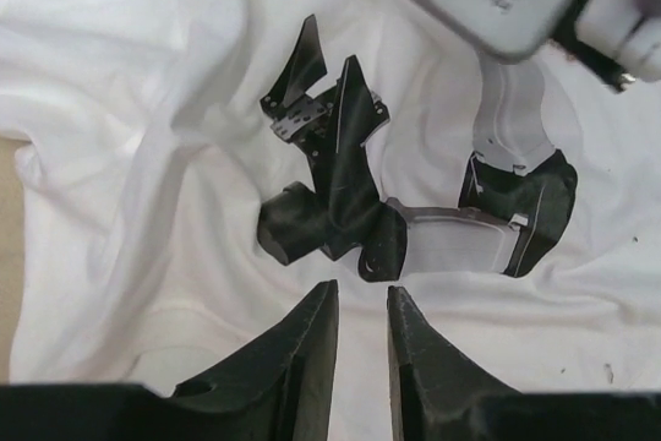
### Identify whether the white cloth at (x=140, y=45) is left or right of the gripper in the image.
left

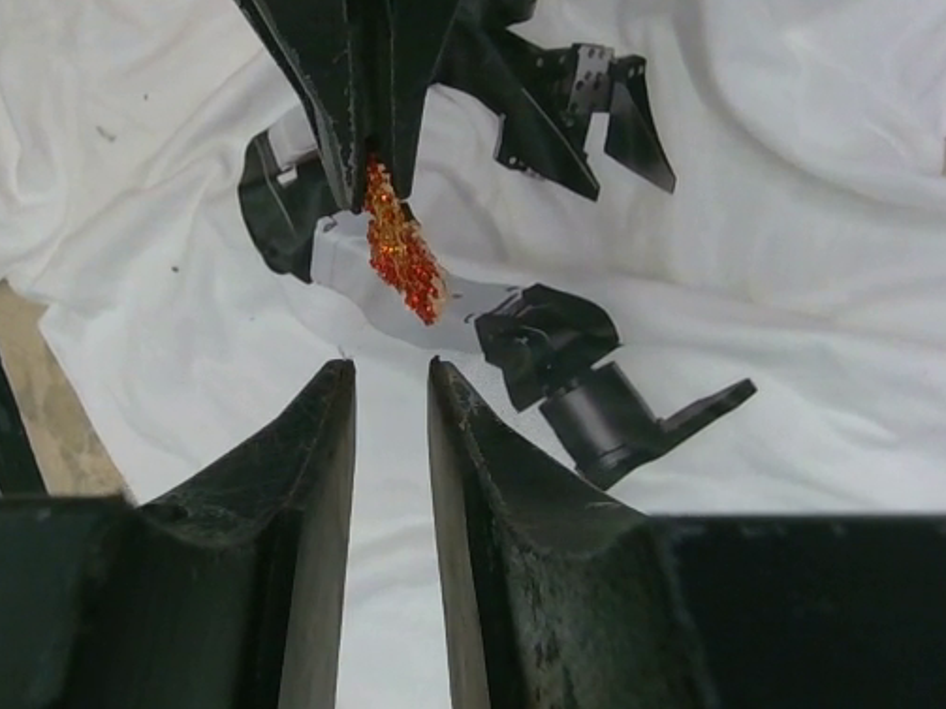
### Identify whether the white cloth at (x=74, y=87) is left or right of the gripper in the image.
left

